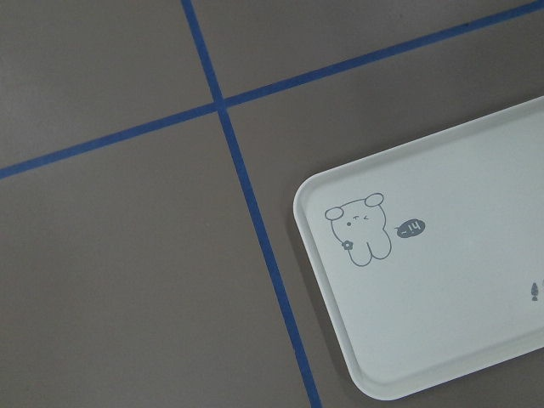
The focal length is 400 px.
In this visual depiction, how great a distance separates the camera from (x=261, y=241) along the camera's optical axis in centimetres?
38.6

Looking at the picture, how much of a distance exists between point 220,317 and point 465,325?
0.23 metres

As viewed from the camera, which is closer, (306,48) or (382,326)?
(382,326)

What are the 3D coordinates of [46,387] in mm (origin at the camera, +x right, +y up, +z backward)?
(-217, -174, -377)

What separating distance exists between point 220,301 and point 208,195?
0.338ft

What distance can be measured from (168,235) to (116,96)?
150 millimetres

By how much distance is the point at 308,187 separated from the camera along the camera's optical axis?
383 millimetres

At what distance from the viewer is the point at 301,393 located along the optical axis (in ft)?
1.23

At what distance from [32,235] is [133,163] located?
12.2 centimetres

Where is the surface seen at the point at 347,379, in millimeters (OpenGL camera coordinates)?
(71, -165, -375)

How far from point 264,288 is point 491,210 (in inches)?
9.19

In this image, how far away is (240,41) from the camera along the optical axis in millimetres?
402

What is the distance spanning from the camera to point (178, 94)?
39.8 centimetres

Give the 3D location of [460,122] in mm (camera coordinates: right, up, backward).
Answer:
(187, 83, -393)

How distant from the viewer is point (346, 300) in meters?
0.38

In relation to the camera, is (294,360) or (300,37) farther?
(300,37)

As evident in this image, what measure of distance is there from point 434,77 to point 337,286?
23.0 cm

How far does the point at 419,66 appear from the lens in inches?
15.67

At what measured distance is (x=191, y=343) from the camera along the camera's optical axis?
379 mm

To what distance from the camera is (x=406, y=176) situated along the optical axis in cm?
38.7
